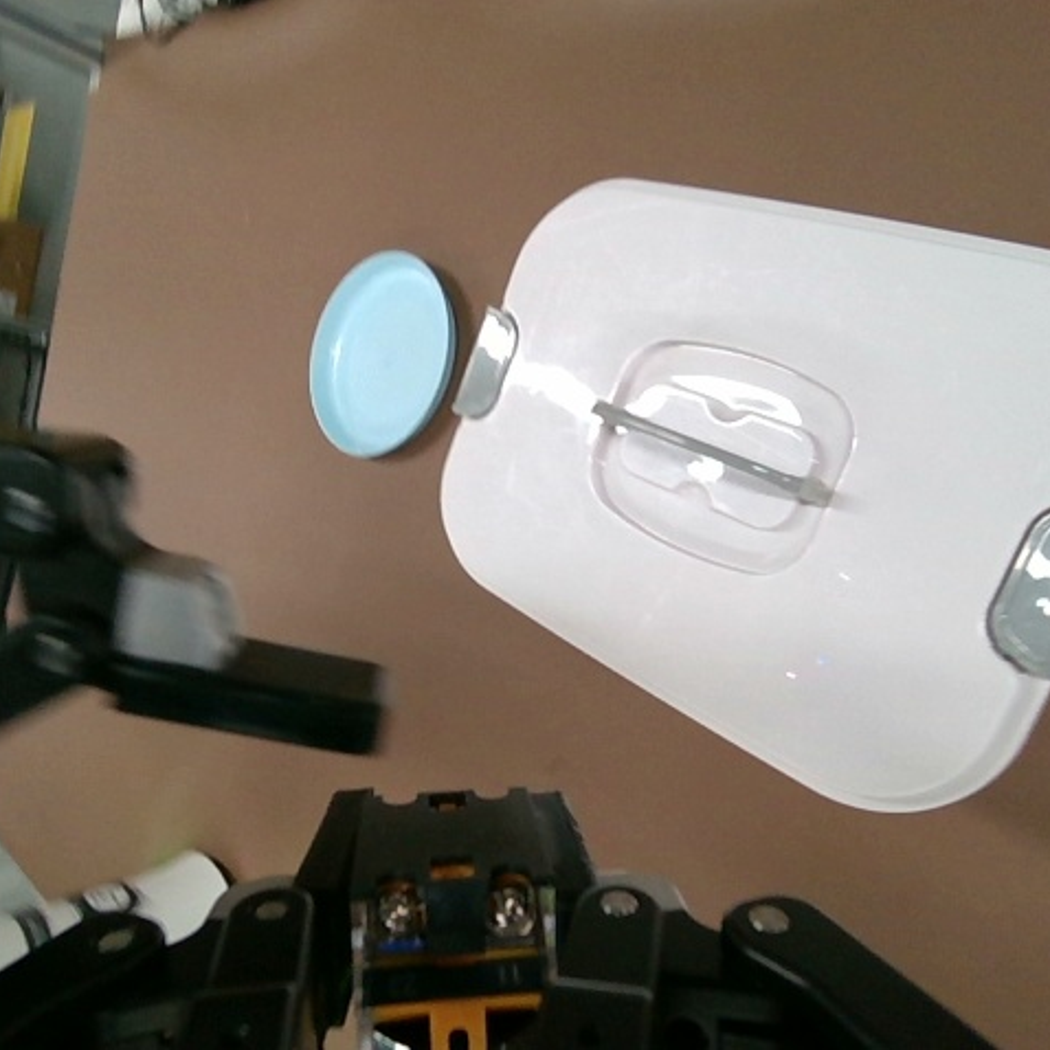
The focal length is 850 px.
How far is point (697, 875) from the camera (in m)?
0.547
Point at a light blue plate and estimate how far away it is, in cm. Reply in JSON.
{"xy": [383, 345], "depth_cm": 75.0}
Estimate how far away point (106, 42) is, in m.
1.188
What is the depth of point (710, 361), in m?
0.402
